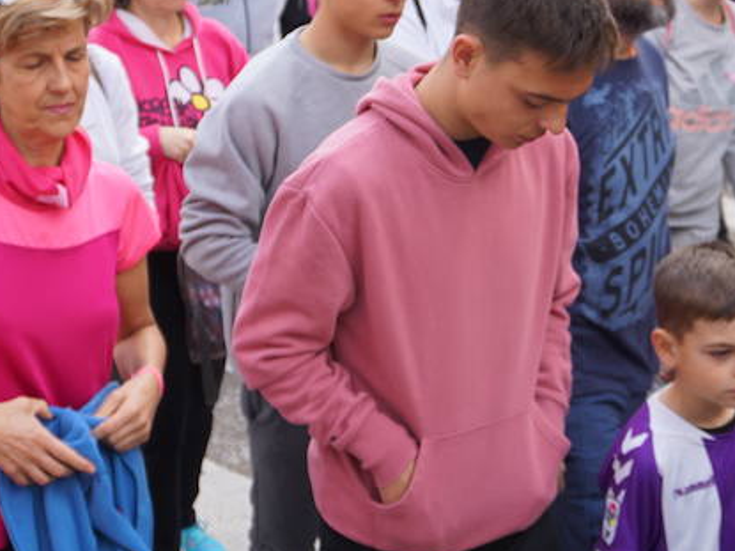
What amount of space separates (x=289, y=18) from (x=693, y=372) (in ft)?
13.8

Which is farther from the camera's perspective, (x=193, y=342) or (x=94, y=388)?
(x=193, y=342)

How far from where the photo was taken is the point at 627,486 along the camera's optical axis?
3203 millimetres

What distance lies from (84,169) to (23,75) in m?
0.24

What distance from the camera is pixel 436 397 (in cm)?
293

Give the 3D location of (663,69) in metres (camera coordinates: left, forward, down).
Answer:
(-0.80, 4.23, -0.55)

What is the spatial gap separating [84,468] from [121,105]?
142 cm

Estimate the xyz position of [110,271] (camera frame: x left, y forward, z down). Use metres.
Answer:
(0.53, 3.29, -0.01)

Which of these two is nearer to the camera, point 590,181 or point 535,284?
point 535,284

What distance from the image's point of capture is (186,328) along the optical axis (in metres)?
4.51

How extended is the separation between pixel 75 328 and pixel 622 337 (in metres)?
1.39

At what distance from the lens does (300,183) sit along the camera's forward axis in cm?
290

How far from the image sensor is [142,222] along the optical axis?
3390mm

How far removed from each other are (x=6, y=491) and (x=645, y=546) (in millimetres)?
1277

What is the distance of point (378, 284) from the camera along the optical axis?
2877 millimetres

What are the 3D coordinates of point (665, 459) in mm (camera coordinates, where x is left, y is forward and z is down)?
(-606, 3207, 375)

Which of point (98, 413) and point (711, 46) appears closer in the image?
point (98, 413)

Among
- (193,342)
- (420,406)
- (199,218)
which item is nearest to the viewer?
(420,406)

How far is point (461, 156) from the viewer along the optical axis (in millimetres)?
2901

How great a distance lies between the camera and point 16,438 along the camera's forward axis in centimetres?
306

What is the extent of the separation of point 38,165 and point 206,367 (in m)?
1.32

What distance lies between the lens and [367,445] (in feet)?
9.44

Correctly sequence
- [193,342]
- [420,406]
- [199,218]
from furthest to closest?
[193,342] → [199,218] → [420,406]
